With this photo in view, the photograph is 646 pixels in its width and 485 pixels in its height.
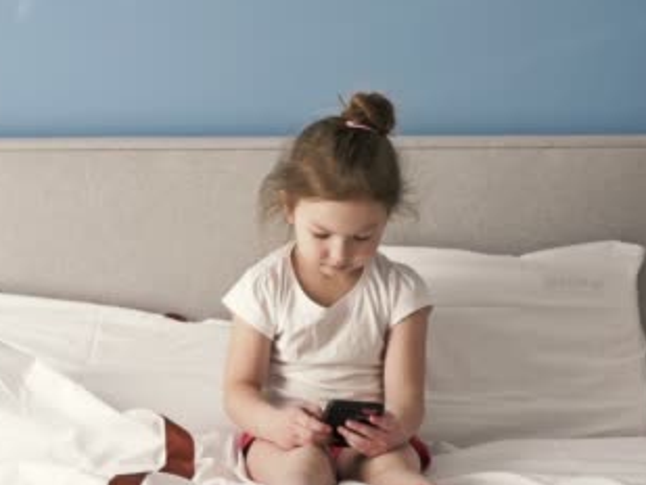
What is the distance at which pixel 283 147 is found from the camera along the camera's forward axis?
2.69 meters

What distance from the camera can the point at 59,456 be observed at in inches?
87.4

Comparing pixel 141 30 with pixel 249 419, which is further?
pixel 141 30

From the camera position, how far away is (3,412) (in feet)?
7.66

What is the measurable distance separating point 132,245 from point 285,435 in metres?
0.70

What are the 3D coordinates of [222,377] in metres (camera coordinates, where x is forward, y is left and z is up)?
(2.46, 0.18, -0.24)

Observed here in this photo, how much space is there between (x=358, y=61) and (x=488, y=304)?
57cm

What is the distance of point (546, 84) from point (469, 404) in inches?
27.1

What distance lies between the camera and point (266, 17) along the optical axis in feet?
9.24

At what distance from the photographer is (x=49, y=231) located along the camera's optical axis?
272 cm

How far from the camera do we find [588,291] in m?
2.61

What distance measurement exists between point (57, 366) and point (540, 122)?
1.06m

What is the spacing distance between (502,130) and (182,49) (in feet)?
2.16

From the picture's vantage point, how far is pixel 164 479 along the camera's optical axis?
1.99 meters

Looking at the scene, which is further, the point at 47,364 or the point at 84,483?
the point at 47,364

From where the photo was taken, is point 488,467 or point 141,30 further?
point 141,30

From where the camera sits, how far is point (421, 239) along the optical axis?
2.71 metres

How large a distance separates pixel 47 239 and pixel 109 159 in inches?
7.8

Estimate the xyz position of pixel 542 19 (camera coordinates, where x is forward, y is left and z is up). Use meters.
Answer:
(2.80, -0.43, 0.44)

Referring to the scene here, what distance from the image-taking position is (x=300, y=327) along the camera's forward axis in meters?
2.34

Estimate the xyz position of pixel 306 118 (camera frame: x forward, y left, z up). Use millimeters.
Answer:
(2821, 34, 248)
